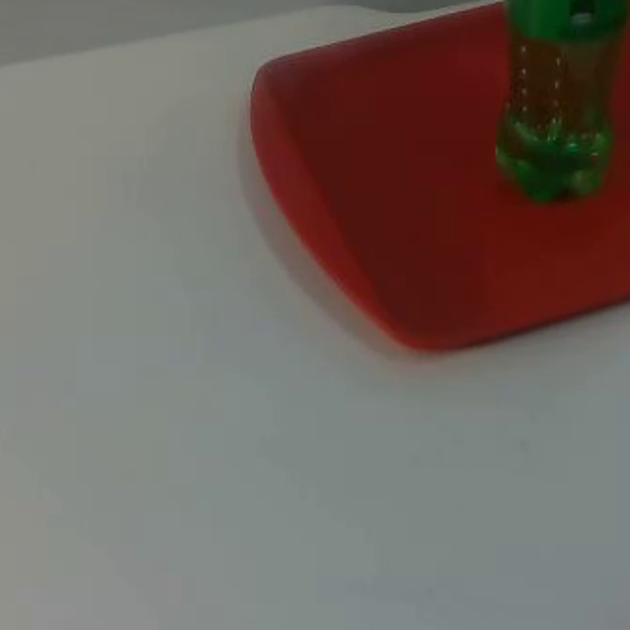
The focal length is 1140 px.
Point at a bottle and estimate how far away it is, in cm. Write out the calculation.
Position in the image: (567, 21)
Endpoints: (513, 84), (612, 89)
Span in pixels = √((612 − 513)² + (89 − 84)²) = 99 px
Actual span ≈ 4.8 cm
Depth = focal length × actual span / span in pixels = 1140 × 4.8 / 99 = 55.3 cm
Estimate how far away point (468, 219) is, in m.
0.598
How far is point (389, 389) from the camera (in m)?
0.530
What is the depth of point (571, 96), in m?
0.558
